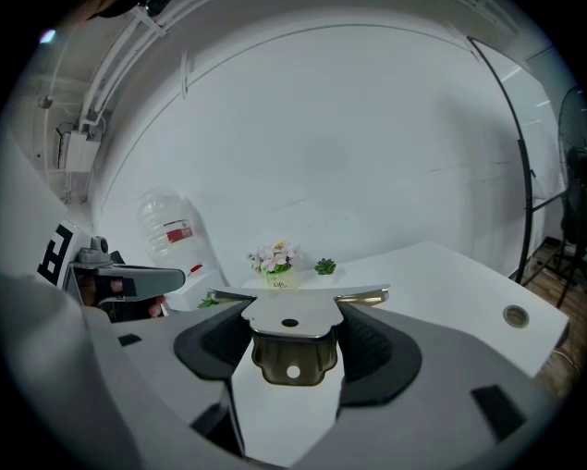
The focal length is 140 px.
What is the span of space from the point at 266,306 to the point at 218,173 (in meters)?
0.790

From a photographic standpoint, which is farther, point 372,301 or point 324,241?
point 324,241

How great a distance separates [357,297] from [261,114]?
83.3cm

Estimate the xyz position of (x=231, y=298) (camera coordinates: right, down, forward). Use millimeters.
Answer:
(-56, 58, 115)

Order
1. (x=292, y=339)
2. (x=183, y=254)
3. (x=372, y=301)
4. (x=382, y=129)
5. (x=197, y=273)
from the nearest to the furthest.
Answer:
(x=292, y=339), (x=372, y=301), (x=382, y=129), (x=183, y=254), (x=197, y=273)

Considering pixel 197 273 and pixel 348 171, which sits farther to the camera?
pixel 197 273

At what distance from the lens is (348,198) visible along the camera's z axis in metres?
0.574

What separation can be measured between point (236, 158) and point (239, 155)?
0.081 ft

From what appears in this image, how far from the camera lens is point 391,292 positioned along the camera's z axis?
321 millimetres

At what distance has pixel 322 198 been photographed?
0.597 meters

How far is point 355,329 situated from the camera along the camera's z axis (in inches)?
2.98

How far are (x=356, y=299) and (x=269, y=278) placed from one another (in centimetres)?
43.0

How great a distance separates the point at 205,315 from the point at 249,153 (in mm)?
730

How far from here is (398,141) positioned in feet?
1.552

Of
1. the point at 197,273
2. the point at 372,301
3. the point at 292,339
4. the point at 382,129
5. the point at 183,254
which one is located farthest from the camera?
the point at 197,273

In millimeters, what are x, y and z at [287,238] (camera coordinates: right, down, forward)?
(-26, 15, 664)

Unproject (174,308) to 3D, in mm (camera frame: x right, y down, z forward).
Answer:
(-637, 394, 564)

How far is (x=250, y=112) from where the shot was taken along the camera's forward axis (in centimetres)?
56.9

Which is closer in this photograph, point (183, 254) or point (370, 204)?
point (370, 204)

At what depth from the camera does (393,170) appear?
509mm

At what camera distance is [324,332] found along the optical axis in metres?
0.071

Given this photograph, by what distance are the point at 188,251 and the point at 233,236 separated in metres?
0.271

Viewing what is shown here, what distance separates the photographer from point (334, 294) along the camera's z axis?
114mm
